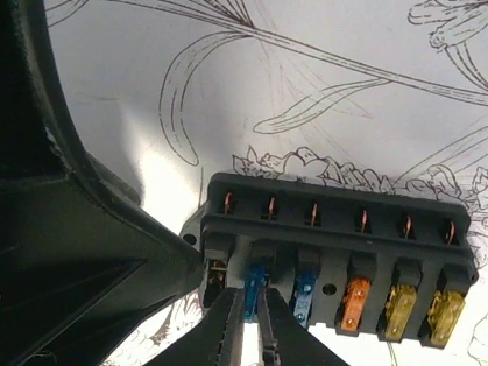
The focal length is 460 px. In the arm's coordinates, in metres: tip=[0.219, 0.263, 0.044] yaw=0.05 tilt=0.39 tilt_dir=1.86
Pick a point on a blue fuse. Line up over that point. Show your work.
Blue fuse: at (306, 280)
Spot straight below the gripper: (240, 286)
Offset right in the picture ~ 0.022 m
Offset up in the picture ~ 0.003 m
Picture right, in the arm's axes = (cos(yaw), sin(yaw)) = (cos(0.05), sin(0.05)) = (0.999, 0.050)
Picture up, in the arm's axes = (-sin(yaw), cos(yaw)) = (-0.050, 0.999)
Move = offset right * picture right + offset up * picture up = 0.022 * (0.999, 0.050) + 0.003 * (-0.050, 0.999) = (0.022, 0.004) m
Goal = tip + move = (0.219, 0.263) + (0.022, 0.004) = (0.241, 0.267) m
Distance to move = sqrt(0.022**2 + 0.004**2) = 0.022 m
Lined up before the move (within 0.02 m)? 0.022 >= 0.02, so no
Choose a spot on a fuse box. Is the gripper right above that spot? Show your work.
Fuse box: at (369, 262)
Spot straight below the gripper: (240, 286)
Offset right in the picture ~ 0.042 m
Offset up in the picture ~ 0.008 m
Picture right, in the arm's axes = (cos(yaw), sin(yaw)) = (cos(0.05), sin(0.05)) = (0.999, 0.050)
Picture up, in the arm's axes = (-sin(yaw), cos(yaw)) = (-0.050, 0.999)
Move = offset right * picture right + offset up * picture up = 0.042 * (0.999, 0.050) + 0.008 * (-0.050, 0.999) = (0.042, 0.010) m
Goal = tip + move = (0.219, 0.263) + (0.042, 0.010) = (0.261, 0.273) m
Distance to move = sqrt(0.042**2 + 0.010**2) = 0.043 m
Lined up (within 0.02 m)? 0.043 >= 0.02, so no
